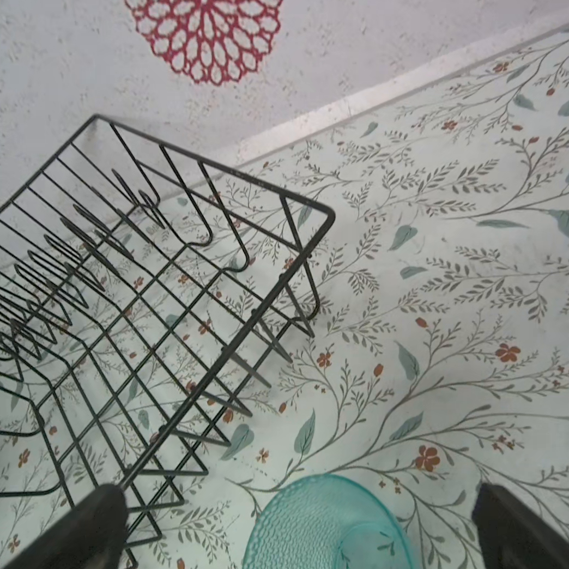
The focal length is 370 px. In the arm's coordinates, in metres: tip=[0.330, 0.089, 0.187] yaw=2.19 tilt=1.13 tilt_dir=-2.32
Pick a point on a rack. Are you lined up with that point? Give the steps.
Rack: pixel (173, 255)
Spot straight below the gripper: (413, 546)
Error right in the image ≈ -0.243 m
Error up in the image ≈ 0.301 m
Image right, in the arm's axes = (cos(yaw), sin(yaw)) = (cos(2.19), sin(2.19)) = (-0.580, 0.814)
Image up, in the arm's axes = (-sin(yaw), cos(yaw)) = (-0.814, -0.580)
Move = error right × image right + error up × image up = -0.243 × (-0.580, 0.814) + 0.301 × (-0.814, -0.580) = (-0.104, -0.372) m
Goal = tip + move = (0.330, 0.089) + (-0.104, -0.372) = (0.226, -0.283) m
Distance to move = √((-0.104)² + (-0.372)²) = 0.386 m
Lined up (within 0.02 m)? 0.386 ≥ 0.02, so no
